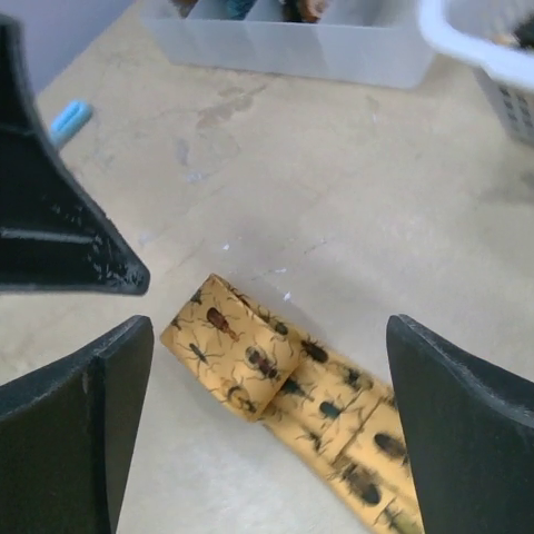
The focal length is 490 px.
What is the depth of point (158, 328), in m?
0.366
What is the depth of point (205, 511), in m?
0.291
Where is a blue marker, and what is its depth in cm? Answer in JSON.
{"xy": [72, 119], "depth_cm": 52.4}
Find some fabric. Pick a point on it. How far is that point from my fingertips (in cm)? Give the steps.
Where the fingertips would meet: pixel (268, 324), depth ≈ 15.0 cm
Fabric: pixel (283, 381), depth ≈ 27.4 cm
Ahead = object depth − fingertip depth = 27.4 − 15.0 = 12.4 cm
Right of the fingertips ≈ 0.7 cm
Down from the fingertips ≈ 4.5 cm
Straight-line distance = √(ahead² + right² + down²) = √(12.4² + 0.7² + 4.5²) = 13.2 cm
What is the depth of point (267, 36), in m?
0.397
